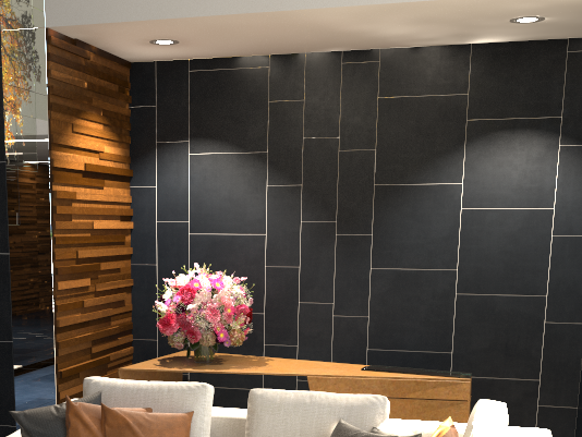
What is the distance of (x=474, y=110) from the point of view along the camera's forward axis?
21.6ft

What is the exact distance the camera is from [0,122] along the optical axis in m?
5.90

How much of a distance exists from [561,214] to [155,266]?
9.27 feet

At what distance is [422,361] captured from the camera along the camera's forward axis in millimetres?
6622

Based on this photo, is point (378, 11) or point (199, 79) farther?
point (199, 79)

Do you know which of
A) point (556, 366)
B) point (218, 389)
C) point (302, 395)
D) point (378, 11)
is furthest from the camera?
point (218, 389)

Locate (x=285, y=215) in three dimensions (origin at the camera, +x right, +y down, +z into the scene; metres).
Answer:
(-0.05, -0.01, 6.84)

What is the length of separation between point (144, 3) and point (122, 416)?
248 centimetres

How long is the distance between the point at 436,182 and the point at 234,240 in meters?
1.44

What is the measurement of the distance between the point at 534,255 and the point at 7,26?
3.63 m

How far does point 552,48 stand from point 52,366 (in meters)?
3.72

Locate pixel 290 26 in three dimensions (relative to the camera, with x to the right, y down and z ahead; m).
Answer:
(-0.02, -1.09, 5.96)

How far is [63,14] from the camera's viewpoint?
19.1 ft

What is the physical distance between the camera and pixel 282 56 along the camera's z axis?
6854 mm

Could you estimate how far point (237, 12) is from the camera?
5.59m

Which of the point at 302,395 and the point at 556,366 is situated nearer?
the point at 302,395

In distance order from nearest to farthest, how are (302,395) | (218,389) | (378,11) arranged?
(302,395) → (378,11) → (218,389)

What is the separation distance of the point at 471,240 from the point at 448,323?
57 centimetres

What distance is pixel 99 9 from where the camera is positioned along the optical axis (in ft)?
18.9

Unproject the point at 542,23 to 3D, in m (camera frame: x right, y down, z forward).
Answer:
(1.43, -1.07, 6.01)

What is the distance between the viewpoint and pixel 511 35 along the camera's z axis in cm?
635

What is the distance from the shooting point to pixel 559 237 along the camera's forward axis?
6454mm
